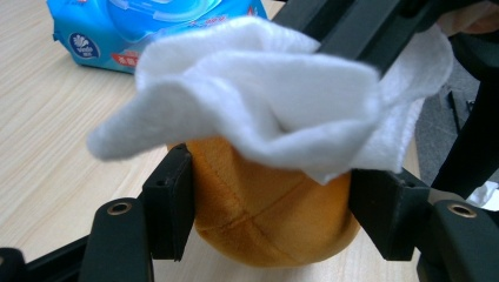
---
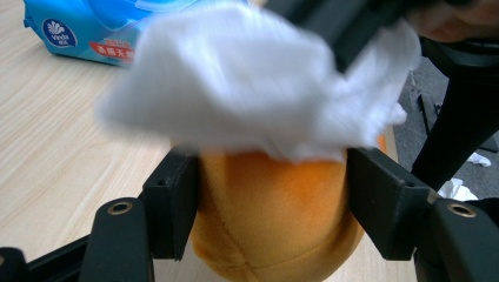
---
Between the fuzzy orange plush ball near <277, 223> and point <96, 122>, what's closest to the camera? the fuzzy orange plush ball near <277, 223>
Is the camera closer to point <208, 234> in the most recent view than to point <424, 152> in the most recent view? yes
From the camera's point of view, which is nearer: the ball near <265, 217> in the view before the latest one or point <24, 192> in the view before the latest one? the ball near <265, 217> in the view before the latest one
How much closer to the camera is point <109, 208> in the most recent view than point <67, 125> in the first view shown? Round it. 7 inches
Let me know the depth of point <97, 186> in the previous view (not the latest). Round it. 8 inches
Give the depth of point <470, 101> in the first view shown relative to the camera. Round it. 47 inches
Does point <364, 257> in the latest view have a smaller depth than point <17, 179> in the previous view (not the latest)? yes
